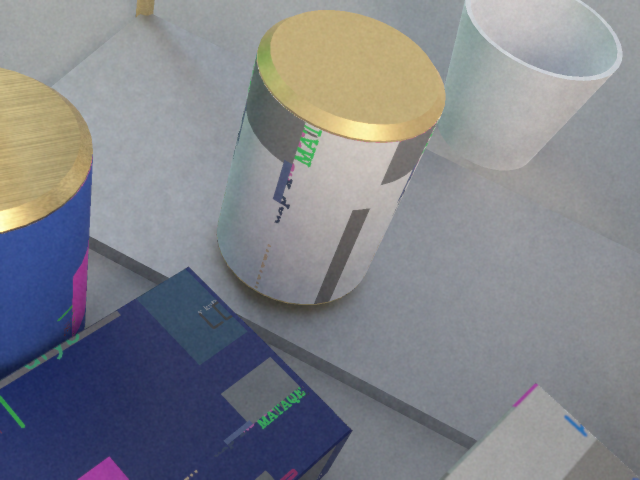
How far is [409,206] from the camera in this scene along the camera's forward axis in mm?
420

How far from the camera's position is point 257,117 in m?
0.300

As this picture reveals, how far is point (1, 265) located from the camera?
0.242 metres

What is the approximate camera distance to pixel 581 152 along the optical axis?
50.2cm

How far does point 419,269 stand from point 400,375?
6.3cm

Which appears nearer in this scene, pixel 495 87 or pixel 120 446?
pixel 120 446

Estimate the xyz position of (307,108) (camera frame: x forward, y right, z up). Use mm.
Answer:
(281, -4, 46)

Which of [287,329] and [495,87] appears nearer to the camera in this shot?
[287,329]

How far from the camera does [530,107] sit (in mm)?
423

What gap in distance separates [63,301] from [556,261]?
25.5cm

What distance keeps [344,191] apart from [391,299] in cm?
9.2

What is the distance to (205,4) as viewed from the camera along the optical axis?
0.504m

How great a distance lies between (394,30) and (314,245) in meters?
0.092

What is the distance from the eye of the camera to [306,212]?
312 mm

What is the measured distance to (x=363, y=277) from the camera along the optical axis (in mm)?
375

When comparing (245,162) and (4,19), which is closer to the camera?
(245,162)

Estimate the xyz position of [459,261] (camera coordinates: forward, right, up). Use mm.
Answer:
(404, 70, -11)
